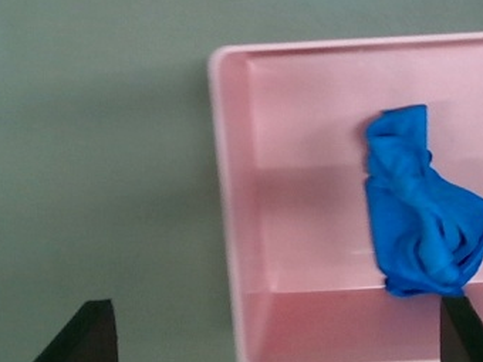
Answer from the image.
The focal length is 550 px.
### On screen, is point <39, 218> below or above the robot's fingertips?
Above

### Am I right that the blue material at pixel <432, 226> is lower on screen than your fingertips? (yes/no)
No

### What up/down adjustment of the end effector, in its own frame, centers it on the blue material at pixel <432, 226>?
2.1 in down

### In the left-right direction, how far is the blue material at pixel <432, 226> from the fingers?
3.9 in to the right

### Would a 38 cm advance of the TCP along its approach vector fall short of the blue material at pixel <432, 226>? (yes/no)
No

